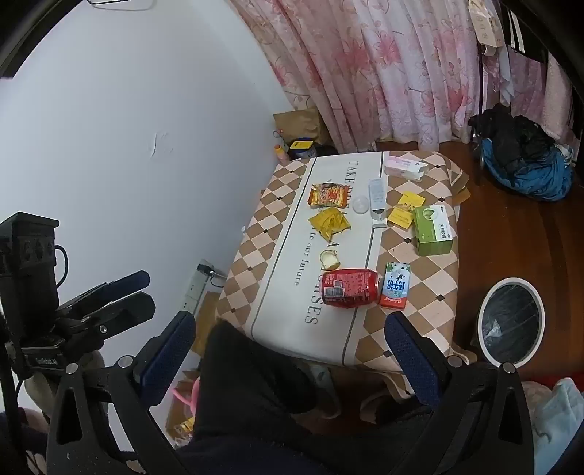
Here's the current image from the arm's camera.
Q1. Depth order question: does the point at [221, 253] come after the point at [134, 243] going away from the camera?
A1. Yes.

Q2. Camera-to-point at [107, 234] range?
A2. 583 millimetres.

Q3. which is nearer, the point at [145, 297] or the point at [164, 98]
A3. The point at [145, 297].

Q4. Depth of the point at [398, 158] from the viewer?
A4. 509 millimetres.

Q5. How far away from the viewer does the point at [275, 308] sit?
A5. 499 millimetres.

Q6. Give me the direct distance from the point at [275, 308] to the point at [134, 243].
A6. 585 millimetres.

